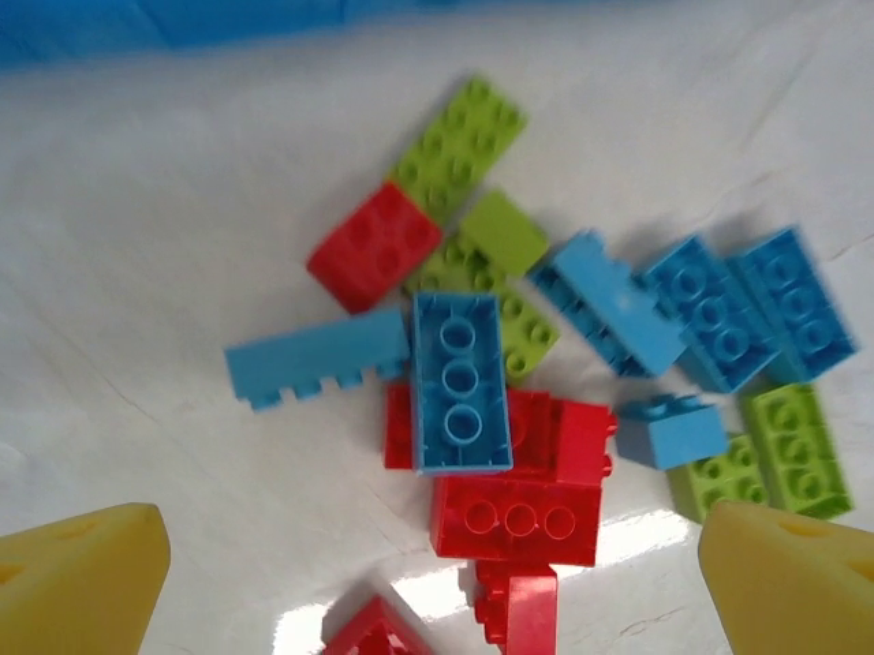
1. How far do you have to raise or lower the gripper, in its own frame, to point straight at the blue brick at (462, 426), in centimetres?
3.9 centimetres down
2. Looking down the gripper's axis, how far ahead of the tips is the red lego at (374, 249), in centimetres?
About 13.3 centimetres
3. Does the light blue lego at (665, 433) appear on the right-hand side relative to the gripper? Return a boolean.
True
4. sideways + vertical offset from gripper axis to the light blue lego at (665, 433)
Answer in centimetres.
9.2 centimetres to the right, 5.6 centimetres down
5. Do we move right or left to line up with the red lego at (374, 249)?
Left
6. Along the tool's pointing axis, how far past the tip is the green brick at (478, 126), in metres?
About 0.175 metres
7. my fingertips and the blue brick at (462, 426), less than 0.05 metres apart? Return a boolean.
False
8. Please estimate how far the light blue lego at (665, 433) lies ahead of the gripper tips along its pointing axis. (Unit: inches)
About 4.0 inches
